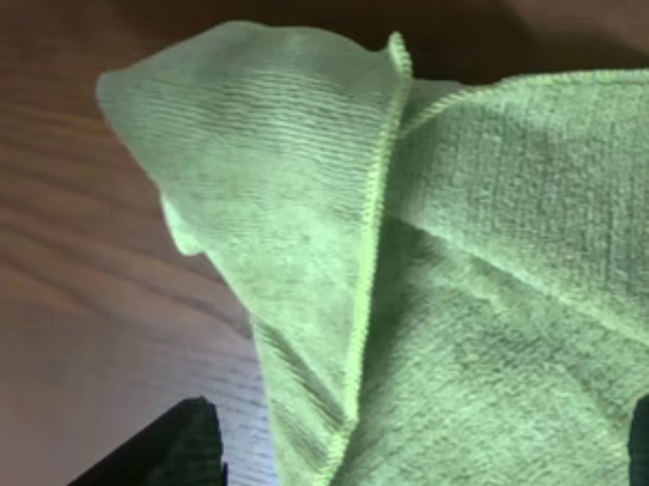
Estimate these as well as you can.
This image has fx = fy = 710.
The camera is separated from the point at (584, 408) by 236mm.
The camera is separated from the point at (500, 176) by 219mm.
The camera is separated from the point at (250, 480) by 310mm.
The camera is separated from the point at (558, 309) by 237mm.
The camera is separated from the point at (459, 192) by 221mm.
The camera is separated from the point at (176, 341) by 318mm.
